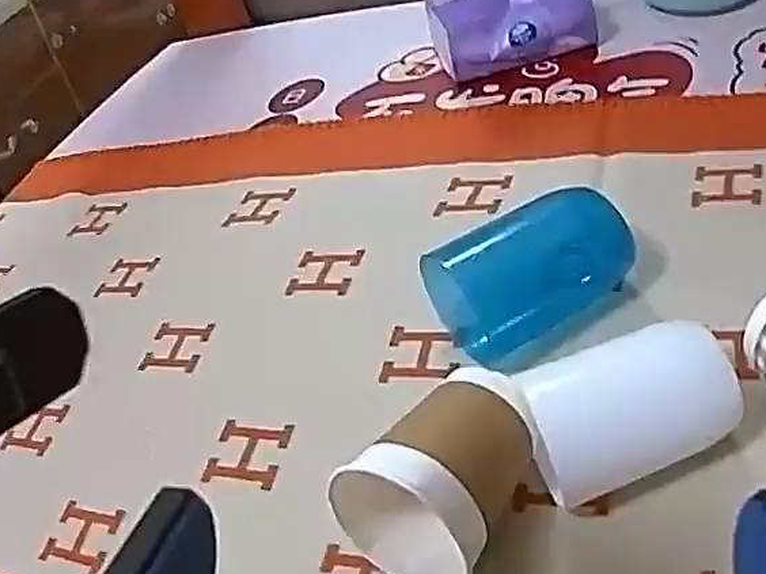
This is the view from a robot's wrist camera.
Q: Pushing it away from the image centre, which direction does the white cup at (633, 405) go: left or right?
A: right
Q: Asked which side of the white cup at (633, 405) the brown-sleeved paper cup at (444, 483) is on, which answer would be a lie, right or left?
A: right
